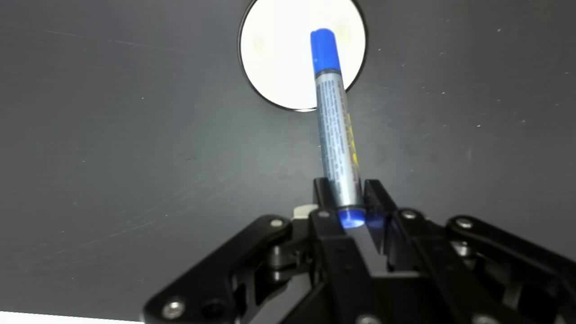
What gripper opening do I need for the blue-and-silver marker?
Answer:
1.8 cm
